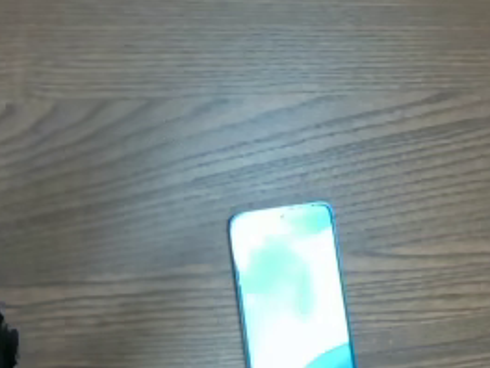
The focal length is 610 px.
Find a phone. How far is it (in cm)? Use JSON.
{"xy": [299, 361], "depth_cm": 41.4}
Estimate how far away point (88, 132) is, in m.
0.418
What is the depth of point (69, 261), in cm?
40.1
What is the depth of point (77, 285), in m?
0.400
